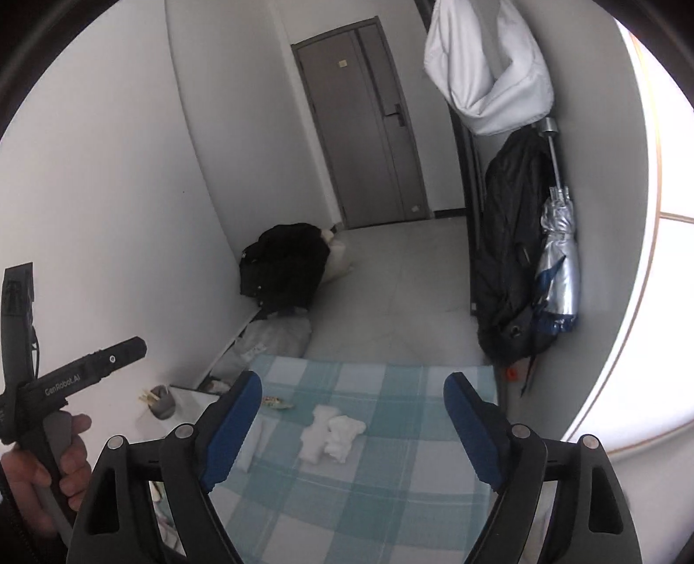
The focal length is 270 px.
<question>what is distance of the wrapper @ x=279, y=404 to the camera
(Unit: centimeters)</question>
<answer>40.2 centimeters.</answer>
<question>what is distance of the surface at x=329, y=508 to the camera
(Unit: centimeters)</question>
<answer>23.6 centimeters.</answer>
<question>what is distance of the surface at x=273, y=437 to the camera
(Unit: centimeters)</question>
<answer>35.0 centimeters.</answer>
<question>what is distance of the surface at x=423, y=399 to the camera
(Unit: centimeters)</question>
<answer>34.6 centimeters.</answer>
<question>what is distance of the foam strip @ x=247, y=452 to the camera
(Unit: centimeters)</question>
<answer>32.3 centimeters.</answer>
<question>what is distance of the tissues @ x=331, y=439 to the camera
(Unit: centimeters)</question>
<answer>30.3 centimeters.</answer>
